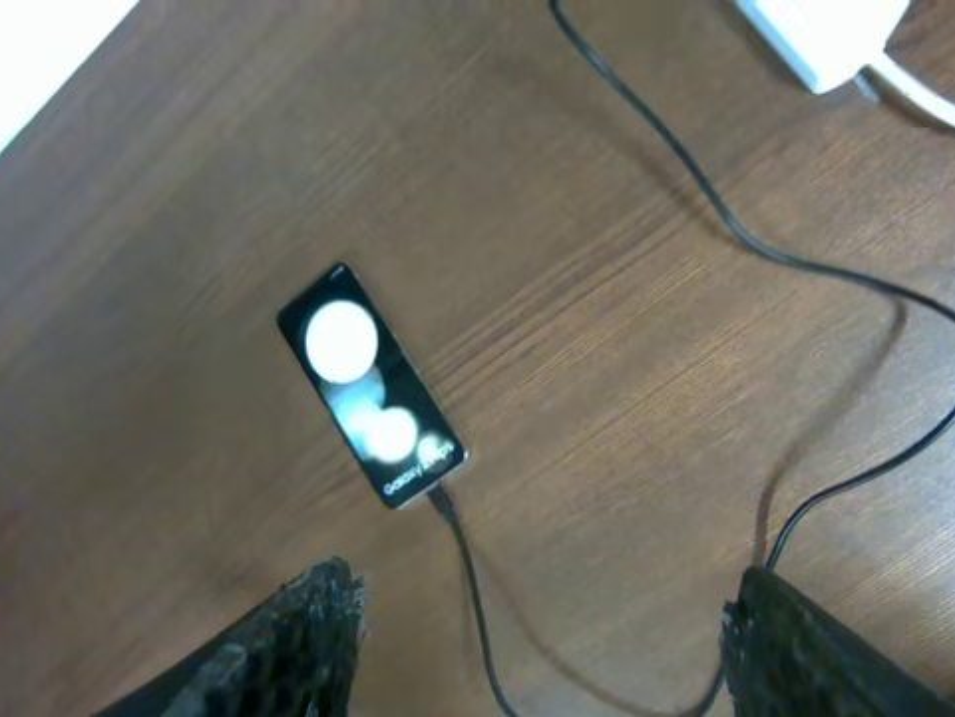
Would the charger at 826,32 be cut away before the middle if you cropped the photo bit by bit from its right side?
Yes.
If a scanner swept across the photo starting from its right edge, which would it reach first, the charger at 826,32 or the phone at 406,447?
The charger.
